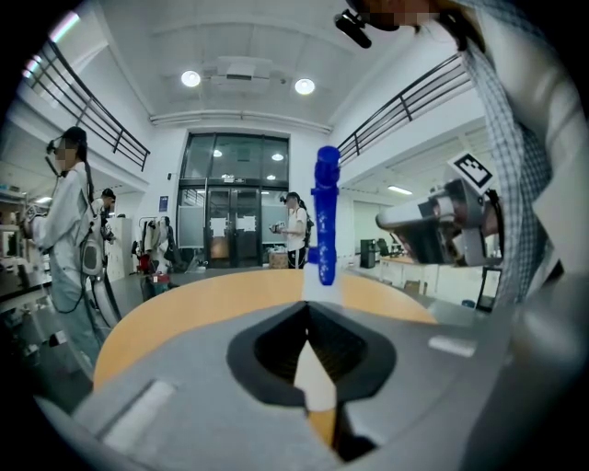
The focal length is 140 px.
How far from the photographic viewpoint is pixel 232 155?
3306 millimetres

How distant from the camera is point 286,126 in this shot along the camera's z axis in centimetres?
340.2

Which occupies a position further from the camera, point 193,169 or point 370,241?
point 370,241

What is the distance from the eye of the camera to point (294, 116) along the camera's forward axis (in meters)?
3.283

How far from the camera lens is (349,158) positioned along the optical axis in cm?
292.9

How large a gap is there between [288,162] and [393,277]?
4.076 metres

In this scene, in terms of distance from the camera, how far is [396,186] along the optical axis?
9.417 ft

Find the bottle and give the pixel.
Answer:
(325, 231)

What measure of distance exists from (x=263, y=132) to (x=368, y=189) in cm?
337.4

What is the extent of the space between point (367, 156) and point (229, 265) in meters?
3.979

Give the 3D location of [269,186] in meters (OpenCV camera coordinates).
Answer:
(-0.751, -1.303, 3.615)

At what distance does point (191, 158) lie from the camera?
9.707 ft

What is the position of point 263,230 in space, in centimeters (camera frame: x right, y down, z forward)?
(-87.6, -9.9, 359.7)

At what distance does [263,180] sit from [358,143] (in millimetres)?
2515

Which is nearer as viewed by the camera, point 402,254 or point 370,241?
point 402,254

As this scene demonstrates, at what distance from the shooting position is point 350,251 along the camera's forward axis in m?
4.054

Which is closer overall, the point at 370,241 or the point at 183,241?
the point at 183,241

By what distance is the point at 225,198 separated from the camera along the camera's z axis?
129.60 inches
